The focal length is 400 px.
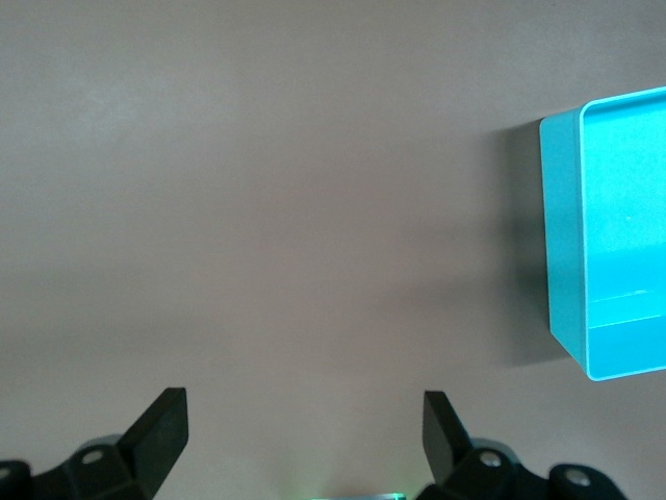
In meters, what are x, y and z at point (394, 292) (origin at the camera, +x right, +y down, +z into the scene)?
(0.079, 0.054, 0.541)

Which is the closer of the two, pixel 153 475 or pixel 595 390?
pixel 153 475

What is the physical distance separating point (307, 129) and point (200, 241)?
195 mm

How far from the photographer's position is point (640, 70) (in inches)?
18.81

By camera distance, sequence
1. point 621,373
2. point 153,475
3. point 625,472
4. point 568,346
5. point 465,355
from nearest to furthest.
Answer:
point 153,475 < point 621,373 < point 568,346 < point 465,355 < point 625,472

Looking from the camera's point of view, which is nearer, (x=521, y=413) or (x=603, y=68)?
(x=603, y=68)

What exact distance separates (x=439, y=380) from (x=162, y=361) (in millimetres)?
392

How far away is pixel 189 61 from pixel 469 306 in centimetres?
46.6

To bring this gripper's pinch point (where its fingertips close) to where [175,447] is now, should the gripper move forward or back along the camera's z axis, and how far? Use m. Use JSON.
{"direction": "back", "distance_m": 0.024}

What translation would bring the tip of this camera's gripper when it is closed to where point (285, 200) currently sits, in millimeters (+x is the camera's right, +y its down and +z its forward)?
(-52, -124, 340)

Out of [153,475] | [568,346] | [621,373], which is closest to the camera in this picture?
[153,475]

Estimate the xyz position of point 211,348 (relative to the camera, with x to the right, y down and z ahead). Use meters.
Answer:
(-0.171, 0.133, 0.554)

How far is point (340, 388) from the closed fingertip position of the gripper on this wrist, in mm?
434

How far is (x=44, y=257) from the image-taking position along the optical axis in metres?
0.51

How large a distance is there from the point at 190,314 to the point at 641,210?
608 mm

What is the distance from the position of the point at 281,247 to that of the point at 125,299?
221 mm

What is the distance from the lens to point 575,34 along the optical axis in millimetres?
465

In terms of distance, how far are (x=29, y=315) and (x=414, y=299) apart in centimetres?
51.7

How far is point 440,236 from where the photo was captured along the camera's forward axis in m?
0.52

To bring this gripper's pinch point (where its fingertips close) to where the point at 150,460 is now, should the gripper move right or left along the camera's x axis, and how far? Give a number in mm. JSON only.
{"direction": "left", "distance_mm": 45}

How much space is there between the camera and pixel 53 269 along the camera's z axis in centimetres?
51.8

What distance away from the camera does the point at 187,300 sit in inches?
21.04

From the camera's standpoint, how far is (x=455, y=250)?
1.733 feet

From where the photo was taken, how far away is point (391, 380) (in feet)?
1.89

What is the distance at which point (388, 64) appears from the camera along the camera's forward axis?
46.8cm

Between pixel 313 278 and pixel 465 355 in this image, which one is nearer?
pixel 313 278

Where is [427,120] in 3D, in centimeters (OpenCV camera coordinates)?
(11.0, -15.8, 48.5)
